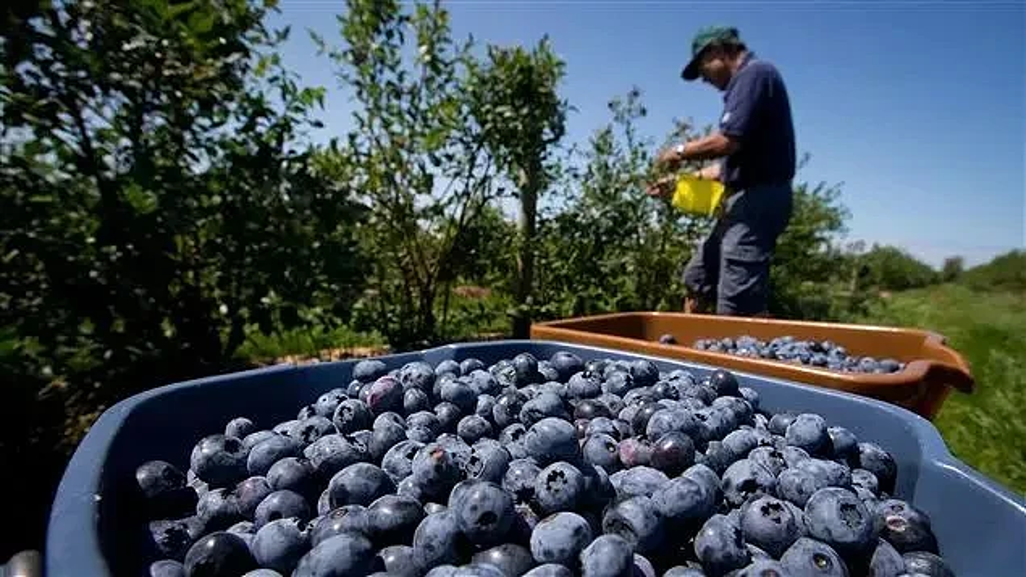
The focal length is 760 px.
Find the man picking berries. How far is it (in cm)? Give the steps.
Location: (740, 175)
Edges: (737, 33), (737, 314)
Size in the image = 314 − 33 = 281 px
Real size ≈ 125.0 cm
Depth = focal length × real size ÷ size in the image = 760 × 125.0 ÷ 281 = 338.1 cm
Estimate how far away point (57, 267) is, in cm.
251.2
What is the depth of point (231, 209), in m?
2.907
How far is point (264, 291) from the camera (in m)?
2.930
